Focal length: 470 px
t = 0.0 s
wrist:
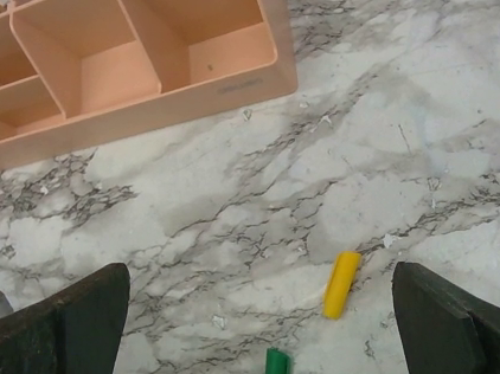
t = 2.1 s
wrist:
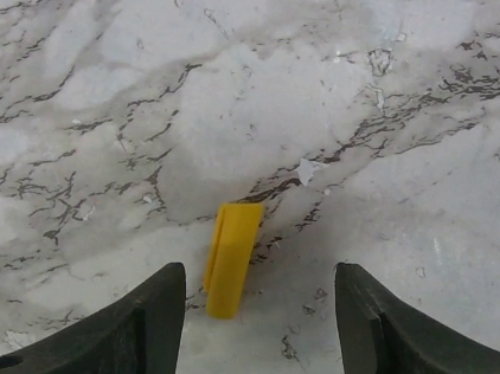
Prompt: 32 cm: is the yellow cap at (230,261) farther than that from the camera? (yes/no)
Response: No.

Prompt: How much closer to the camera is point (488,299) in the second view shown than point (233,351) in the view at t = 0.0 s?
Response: 13.5 cm.

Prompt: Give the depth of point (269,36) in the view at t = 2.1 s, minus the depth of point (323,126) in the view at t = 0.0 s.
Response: -15.4 cm.

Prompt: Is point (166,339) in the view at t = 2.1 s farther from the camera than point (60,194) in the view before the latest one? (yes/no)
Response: No.

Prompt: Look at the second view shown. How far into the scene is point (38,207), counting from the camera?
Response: 16.7 cm.

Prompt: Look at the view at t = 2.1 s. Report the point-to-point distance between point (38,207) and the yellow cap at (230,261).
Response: 7.0 cm.

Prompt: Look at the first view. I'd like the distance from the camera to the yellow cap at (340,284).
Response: 27.1 cm.

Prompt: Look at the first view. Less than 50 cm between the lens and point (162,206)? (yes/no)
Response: Yes.

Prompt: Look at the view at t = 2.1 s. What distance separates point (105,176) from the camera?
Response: 16.4 cm.

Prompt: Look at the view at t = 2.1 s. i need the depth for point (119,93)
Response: 16.1 cm.

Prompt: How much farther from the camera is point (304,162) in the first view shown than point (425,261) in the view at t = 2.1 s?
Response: 14.8 cm.

